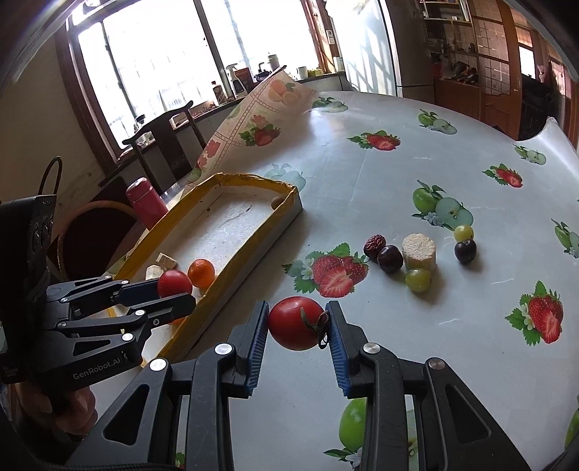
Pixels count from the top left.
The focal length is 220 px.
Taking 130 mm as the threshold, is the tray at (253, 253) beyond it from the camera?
yes
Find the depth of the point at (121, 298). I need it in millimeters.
143
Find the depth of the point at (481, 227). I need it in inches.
8
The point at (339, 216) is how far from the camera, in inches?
11
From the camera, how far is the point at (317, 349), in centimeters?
18
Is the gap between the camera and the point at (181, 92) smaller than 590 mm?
no
